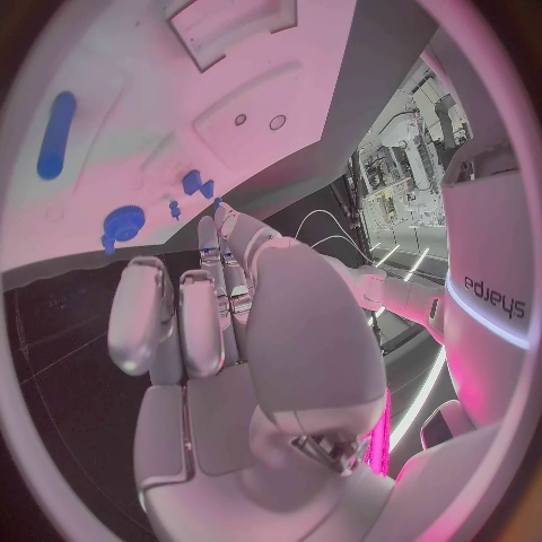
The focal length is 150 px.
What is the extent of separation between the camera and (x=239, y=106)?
112 millimetres

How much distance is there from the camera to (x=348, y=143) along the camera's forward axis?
29.3 centimetres

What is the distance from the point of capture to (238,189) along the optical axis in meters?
0.293

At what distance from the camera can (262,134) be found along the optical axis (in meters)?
0.166

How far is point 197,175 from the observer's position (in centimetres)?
16.3

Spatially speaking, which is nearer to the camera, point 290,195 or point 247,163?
point 247,163

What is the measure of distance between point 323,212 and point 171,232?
2.028ft

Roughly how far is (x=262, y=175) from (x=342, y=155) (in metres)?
0.253

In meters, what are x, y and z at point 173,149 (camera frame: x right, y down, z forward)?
(-0.094, -0.098, 0.119)

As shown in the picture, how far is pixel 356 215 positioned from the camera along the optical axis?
0.632 m

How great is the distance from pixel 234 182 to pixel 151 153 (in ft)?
0.525

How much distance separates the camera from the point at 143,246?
0.275 metres

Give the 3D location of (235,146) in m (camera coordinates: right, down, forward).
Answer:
(-0.038, -0.123, 0.163)

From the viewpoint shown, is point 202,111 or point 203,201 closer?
point 202,111

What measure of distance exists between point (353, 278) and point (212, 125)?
0.426m

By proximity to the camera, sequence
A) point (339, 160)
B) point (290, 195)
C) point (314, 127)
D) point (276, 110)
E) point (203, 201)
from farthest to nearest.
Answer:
1. point (290, 195)
2. point (339, 160)
3. point (203, 201)
4. point (314, 127)
5. point (276, 110)

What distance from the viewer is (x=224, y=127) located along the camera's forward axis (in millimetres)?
127

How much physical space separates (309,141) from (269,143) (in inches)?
3.66

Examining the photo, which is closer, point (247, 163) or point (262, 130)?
point (262, 130)

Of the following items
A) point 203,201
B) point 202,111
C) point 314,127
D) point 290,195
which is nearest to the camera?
point 202,111

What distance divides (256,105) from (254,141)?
2.12 inches

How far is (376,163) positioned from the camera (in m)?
2.472

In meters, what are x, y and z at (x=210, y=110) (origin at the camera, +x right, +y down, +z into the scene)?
(-0.049, -0.115, 0.102)
